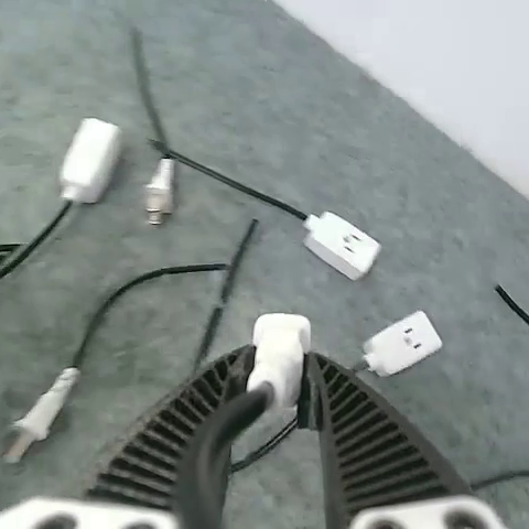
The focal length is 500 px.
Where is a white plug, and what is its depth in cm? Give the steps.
Location: (335, 239)
Edges: (305, 221), (371, 265)
Apparent span = sqrt((371 - 305)^2 + (265 - 221)^2) = 79 px
True span: about 5.8 cm
Distance from the camera = focal length * true span / apparent span = 500 * 5.8 / 79 = 36.7 cm
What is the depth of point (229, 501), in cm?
29.1
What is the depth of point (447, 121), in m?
0.46
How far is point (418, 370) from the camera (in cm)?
36.2
